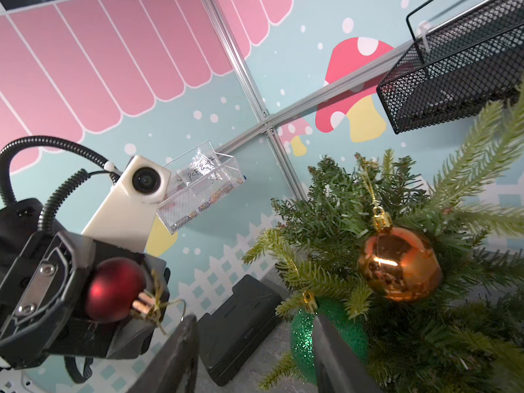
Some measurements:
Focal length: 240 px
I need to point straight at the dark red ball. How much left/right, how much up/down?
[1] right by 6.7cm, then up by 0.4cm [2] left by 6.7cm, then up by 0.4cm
[2] left by 6.7cm, then up by 0.4cm

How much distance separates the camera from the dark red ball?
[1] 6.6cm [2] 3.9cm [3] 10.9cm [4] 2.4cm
[3] 10.9cm

